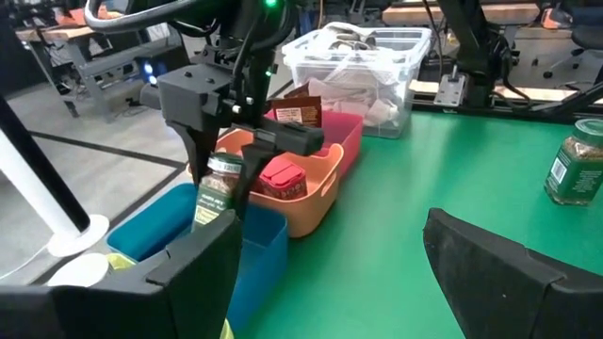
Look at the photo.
(1) What's the camera depth reading for the pink-red cube packet near (281,176)? In mm, please.
Solution: Approx. 404 millimetres
(2) sideways move needed to align with the pink-red cube packet near (281,176)? In mm, please.
Solution: Left: 41 millimetres
